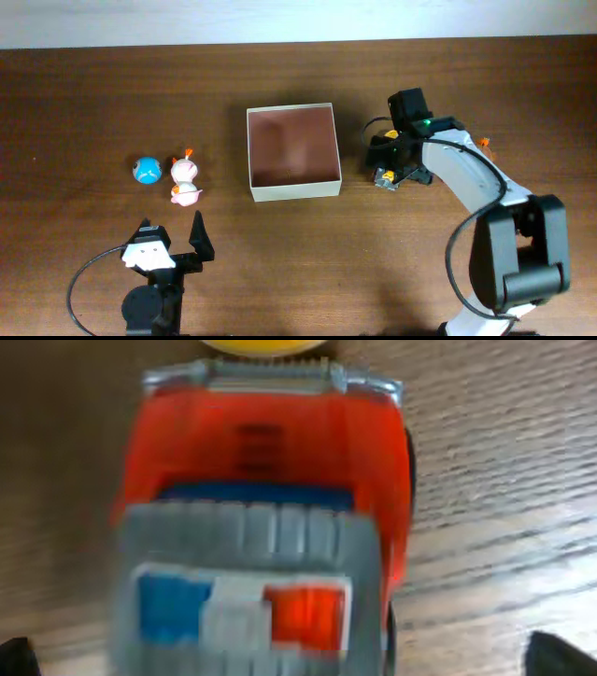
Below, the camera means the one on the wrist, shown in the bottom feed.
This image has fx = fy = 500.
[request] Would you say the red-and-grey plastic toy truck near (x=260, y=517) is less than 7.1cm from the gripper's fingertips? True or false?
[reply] true
